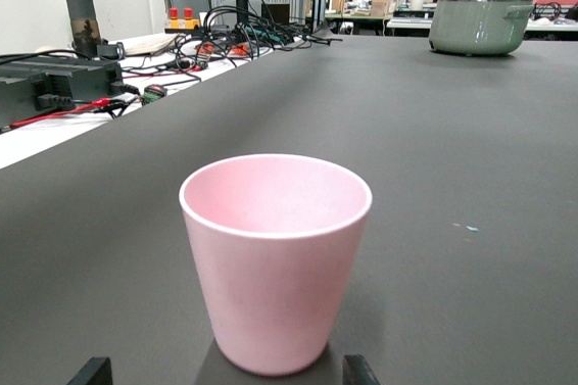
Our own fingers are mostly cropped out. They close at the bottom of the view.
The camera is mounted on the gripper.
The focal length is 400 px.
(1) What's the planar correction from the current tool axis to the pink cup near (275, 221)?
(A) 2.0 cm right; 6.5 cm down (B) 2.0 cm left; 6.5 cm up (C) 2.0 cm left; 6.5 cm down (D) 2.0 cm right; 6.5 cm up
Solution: D
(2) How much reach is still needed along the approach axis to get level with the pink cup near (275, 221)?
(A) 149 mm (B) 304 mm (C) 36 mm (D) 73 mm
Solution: C
